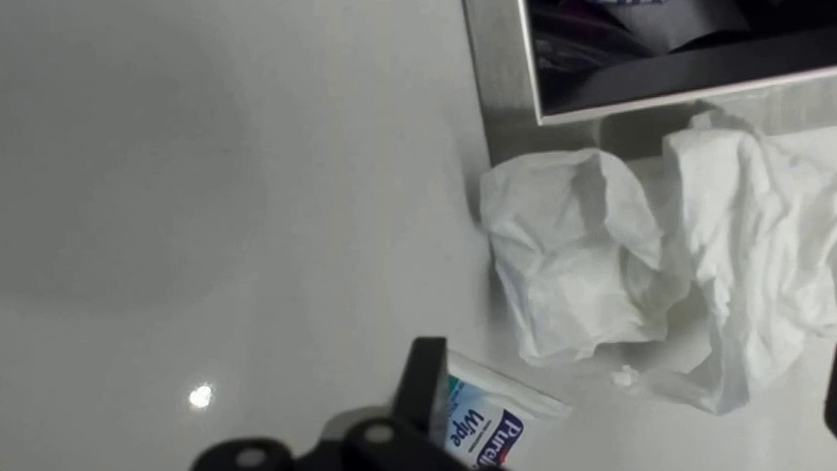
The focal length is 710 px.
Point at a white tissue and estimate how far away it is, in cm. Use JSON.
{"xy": [746, 223], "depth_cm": 20.7}
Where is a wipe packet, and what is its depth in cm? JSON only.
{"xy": [492, 420], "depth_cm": 26.6}
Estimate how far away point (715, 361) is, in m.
0.219
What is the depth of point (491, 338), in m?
0.254
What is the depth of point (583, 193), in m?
0.234
